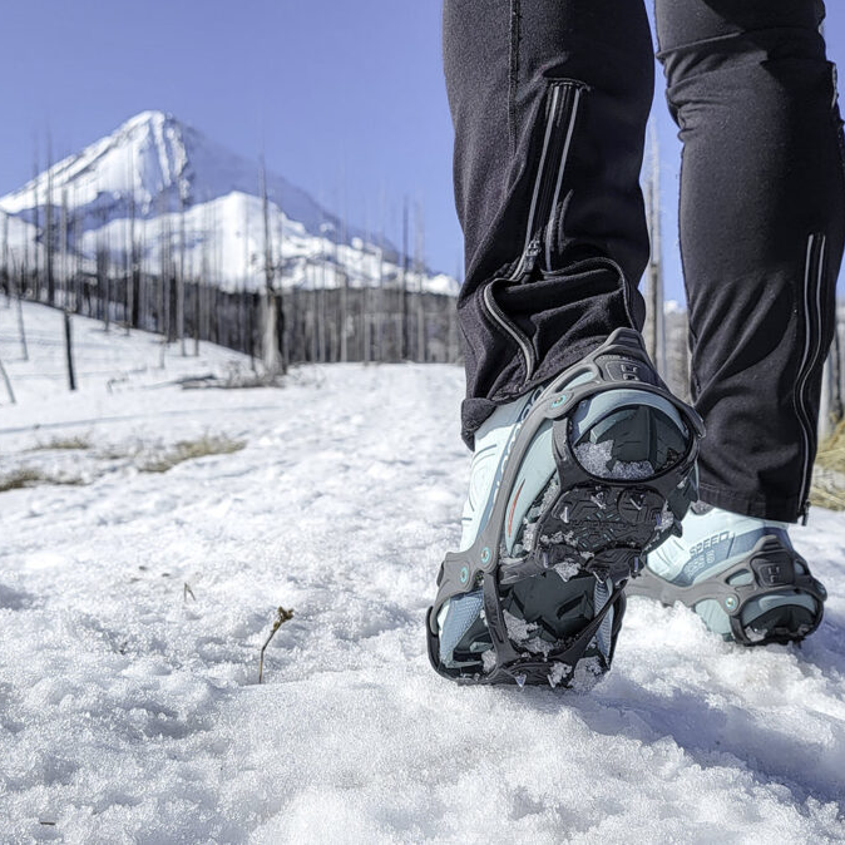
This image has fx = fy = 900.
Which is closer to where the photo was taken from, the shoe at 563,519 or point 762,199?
The shoe at 563,519

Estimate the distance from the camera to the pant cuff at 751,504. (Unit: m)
Approximately 0.898 m

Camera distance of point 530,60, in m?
Approximately 0.699 m

